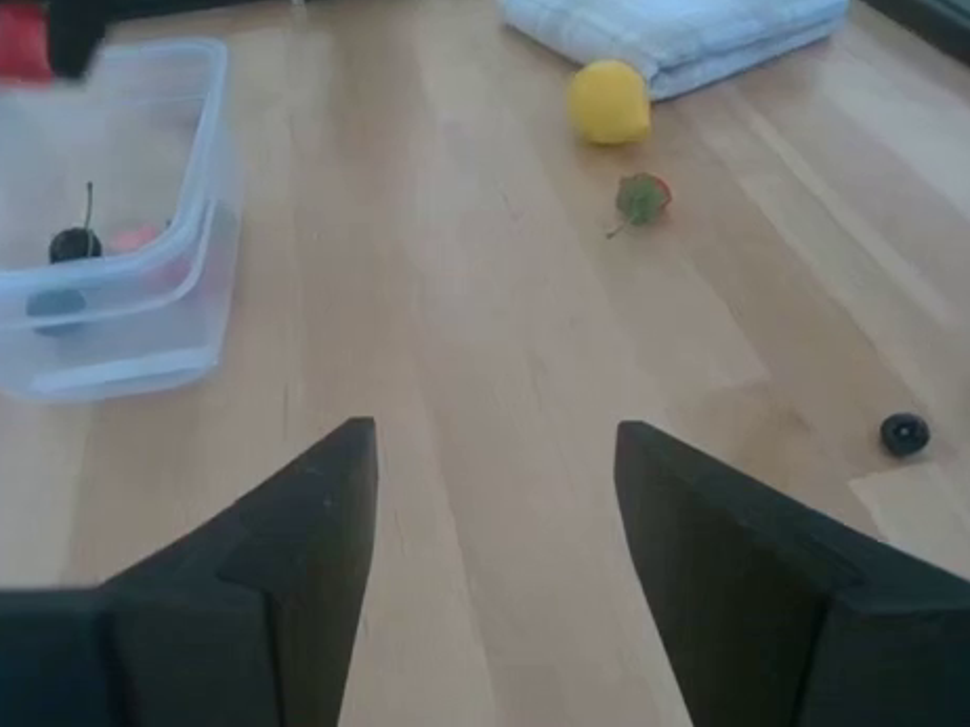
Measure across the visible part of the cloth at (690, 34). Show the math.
Actual span ~ 19.3 cm
Opposite edges: (528, 34), (828, 34)
Span in the image = 828 - 528 = 300 px
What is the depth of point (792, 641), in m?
0.060
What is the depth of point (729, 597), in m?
0.071
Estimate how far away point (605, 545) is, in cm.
22.2
